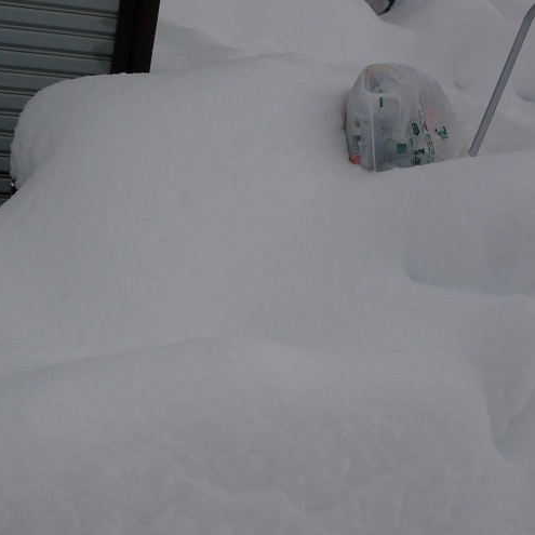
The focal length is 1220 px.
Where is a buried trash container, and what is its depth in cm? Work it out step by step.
Pixel: (399, 119)
Endpoints: (347, 99), (463, 144)
Size in the image = √((463 − 347)² + (144 − 99)²) = 124 px
Physical size ≈ 42.0 cm
Distance from the camera = focal length × physical size / size in the image = 1220 × 42.0 / 124 = 413.2 cm
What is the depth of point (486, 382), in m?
3.36
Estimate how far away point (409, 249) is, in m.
3.60
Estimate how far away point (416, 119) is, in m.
4.15
